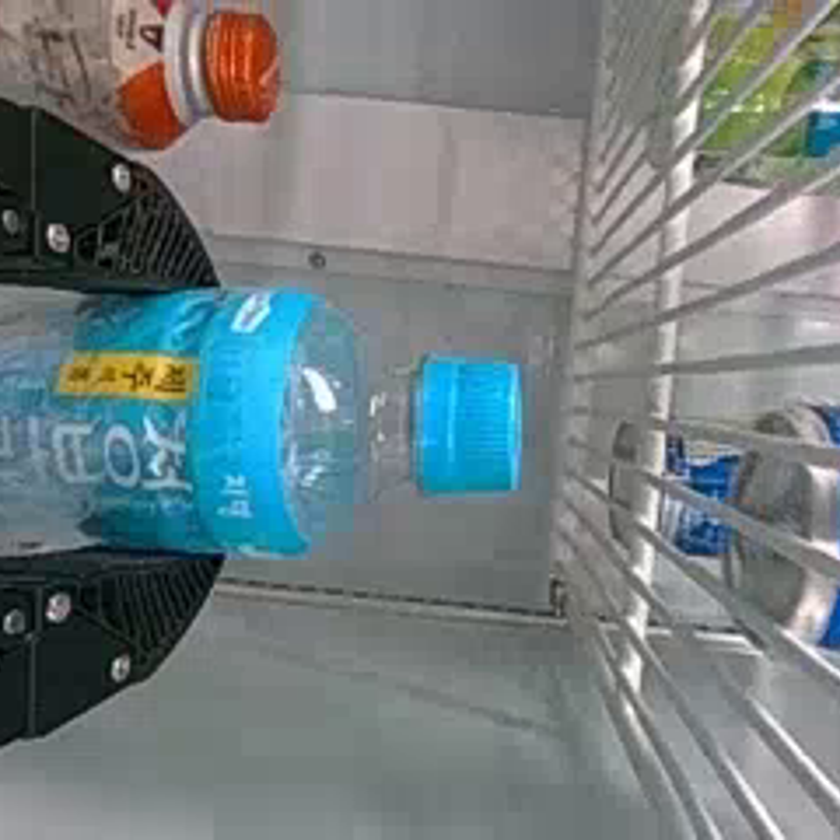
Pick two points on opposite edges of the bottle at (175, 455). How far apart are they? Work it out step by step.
Physical size ≈ 5.4 cm
Opposite edges: (175, 295), (175, 551)
Size in the image = 551 − 295 = 256 px
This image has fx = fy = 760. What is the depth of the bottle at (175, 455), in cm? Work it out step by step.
Distance = focal length × physical size ÷ size in the image = 760 × 5.4 ÷ 256 = 16.0 cm
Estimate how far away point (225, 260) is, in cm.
42.5
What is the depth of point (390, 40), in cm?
42.8
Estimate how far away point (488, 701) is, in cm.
29.0
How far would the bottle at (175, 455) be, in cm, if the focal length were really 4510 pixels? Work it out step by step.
Distance = focal length × physical size ÷ size in the image = 4510 × 5.4 ÷ 256 = 95.1 cm
